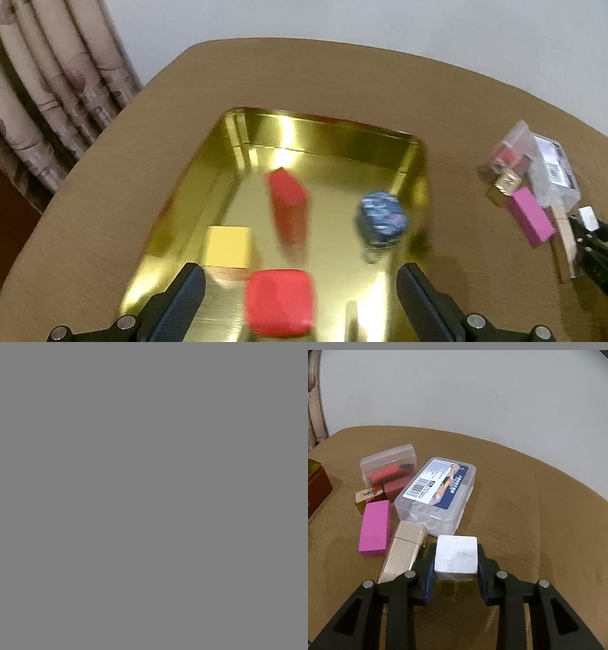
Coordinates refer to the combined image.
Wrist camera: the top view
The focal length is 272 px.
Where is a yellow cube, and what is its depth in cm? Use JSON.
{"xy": [229, 251], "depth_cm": 17.7}
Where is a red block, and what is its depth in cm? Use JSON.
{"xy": [287, 193], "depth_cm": 17.7}
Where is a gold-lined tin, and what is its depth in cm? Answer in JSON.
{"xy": [345, 140], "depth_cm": 25.5}
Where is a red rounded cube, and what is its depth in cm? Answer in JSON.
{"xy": [281, 303], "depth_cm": 16.0}
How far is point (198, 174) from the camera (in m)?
0.20
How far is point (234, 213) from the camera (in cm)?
23.8
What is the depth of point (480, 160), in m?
0.26
